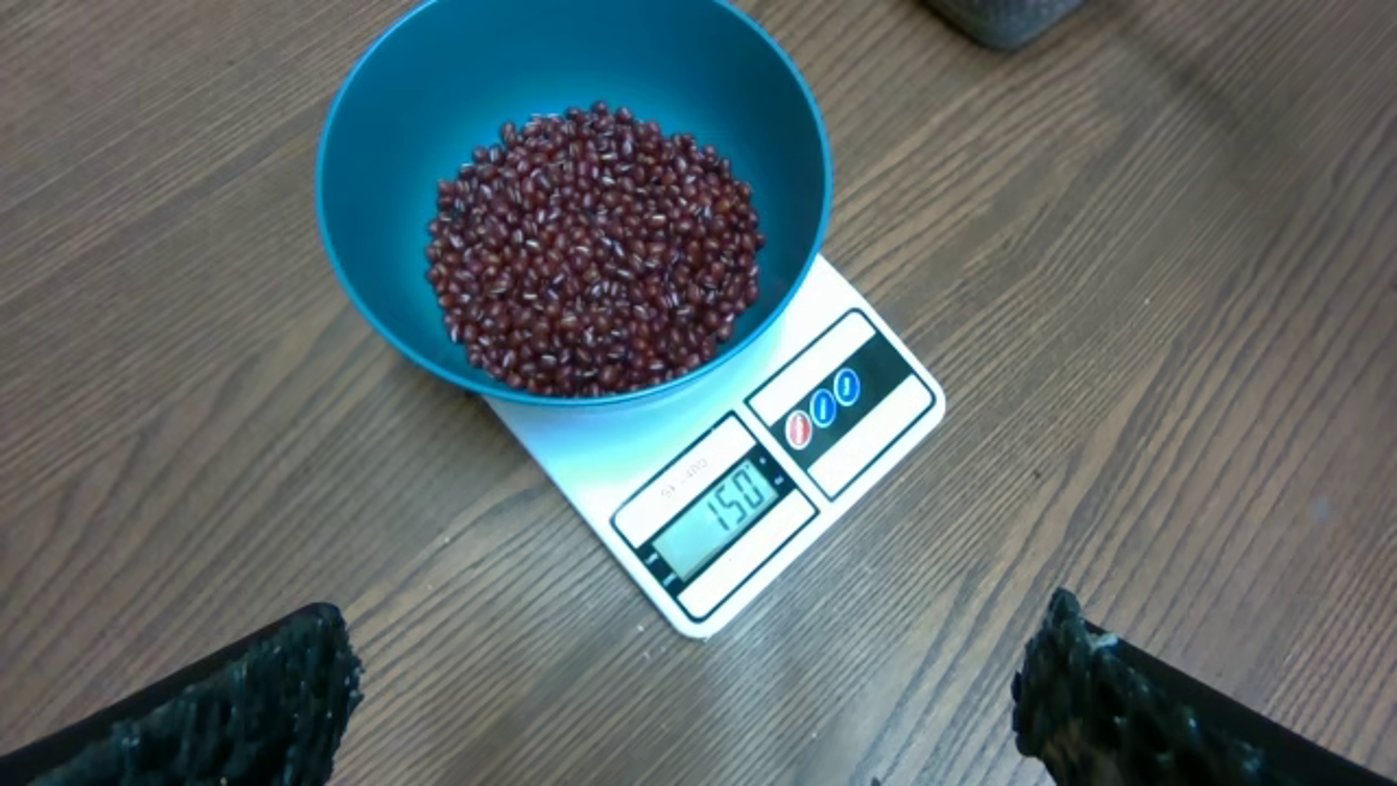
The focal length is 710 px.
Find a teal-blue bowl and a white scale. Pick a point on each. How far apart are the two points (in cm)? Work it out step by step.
Teal-blue bowl: pixel (483, 64), depth ~ 27.3 cm
White scale: pixel (710, 472), depth ~ 28.9 cm
Gap across the image ~ 18.2 cm
Depth gap = 28.9 - 27.3 = 1.6 cm
Straight-line distance = sqrt(gap across the image**2 + depth gap**2) = sqrt(18.2**2 + 1.6**2) = 18.3 cm
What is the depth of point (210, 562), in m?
0.285
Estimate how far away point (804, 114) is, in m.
0.247
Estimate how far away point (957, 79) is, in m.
0.378
